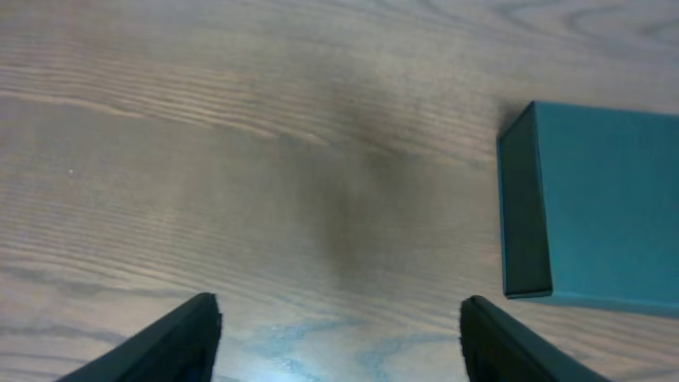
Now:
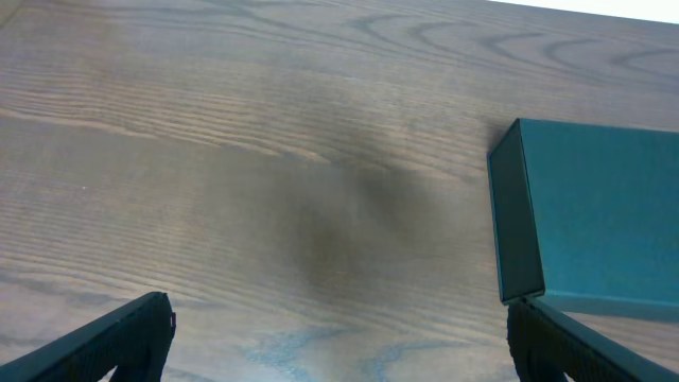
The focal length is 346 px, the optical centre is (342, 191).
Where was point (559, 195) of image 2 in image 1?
[573, 189]
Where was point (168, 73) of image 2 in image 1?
[155, 45]
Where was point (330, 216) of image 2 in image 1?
[328, 204]
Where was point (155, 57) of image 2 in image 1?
[141, 27]
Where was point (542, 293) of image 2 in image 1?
[549, 293]
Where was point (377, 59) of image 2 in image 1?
[381, 30]
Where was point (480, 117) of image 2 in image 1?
[491, 96]
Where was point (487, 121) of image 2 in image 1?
[498, 100]
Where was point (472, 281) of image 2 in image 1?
[475, 273]
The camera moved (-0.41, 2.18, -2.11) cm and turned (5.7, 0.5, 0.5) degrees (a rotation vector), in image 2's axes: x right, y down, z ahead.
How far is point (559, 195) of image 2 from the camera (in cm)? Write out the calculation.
Same point in image 1: (573, 189)
Lens distortion: small
Corrected for the turn = (573, 189) rotated by (-5.7, -0.5, -0.5) degrees = (570, 221)
Shift in y = 221 - 195 = 26 px
Pixels from centre = 221 - 191 = 30 px
Depth = (focal length * move down - pixels from centre * move ahead) / shift = (346 * 2.18 - 30 * (-2.11)) / 26 = (754.28 - (-63.3)) / 26 = 817.58 / 26 = 31.4 cm
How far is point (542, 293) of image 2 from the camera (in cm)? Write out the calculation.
Same point in image 1: (549, 293)
Lens distortion: small
Corrected for the turn = (549, 293) rotated by (-5.7, -0.5, -0.5) degrees = (553, 329)
Shift in y = 329 - 293 = 36 px
Pixels from centre = 329 - 191 = 138 px
Depth = (focal length * move down - pixels from centre * move ahead) / shift = (346 * 2.18 - 138 * (-2.11)) / 36 = (754.28 - (-291.18)) / 36 = 1045.46 / 36 = 29.0 cm
